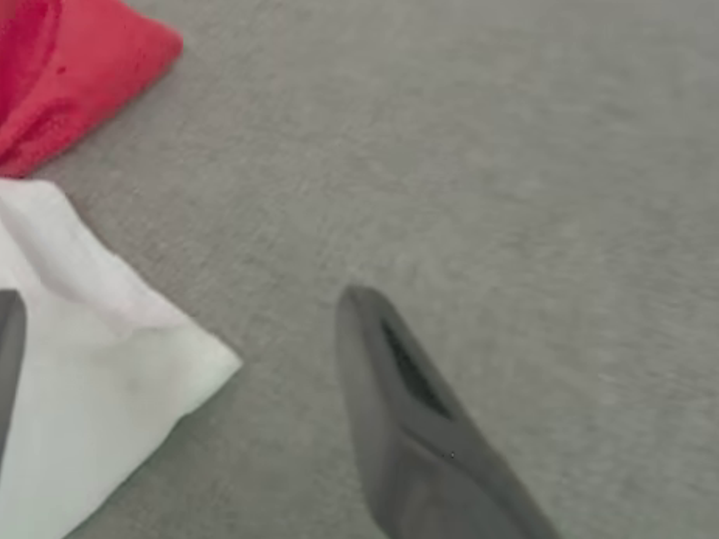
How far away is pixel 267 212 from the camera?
0.22 m

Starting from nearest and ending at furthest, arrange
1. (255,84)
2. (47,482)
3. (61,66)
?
(47,482) < (61,66) < (255,84)

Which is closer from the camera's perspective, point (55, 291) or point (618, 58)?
point (55, 291)

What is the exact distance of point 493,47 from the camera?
0.867ft

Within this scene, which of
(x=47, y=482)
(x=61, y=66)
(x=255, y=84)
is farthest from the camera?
(x=255, y=84)

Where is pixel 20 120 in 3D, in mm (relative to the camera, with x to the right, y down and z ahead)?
(-92, -40, 198)

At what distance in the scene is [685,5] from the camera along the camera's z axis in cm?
28.8

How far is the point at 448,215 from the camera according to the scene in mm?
223

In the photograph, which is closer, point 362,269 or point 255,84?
point 362,269

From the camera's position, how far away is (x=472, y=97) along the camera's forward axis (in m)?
0.25

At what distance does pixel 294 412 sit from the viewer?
0.623 ft

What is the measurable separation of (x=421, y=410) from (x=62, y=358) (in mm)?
106

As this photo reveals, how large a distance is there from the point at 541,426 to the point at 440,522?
0.12 metres

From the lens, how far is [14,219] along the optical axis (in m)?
0.18

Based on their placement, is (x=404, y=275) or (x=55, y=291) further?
(x=404, y=275)

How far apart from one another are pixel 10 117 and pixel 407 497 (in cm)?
16.2

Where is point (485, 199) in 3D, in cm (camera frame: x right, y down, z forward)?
(3.4, -2.0, 22.8)

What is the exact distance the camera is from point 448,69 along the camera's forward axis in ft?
0.84

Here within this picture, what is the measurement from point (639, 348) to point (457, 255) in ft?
0.15

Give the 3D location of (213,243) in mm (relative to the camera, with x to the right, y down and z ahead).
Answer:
(-39, -7, 210)

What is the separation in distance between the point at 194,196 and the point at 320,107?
0.05m

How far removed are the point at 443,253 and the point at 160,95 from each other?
99 millimetres

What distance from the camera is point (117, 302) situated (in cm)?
18.9
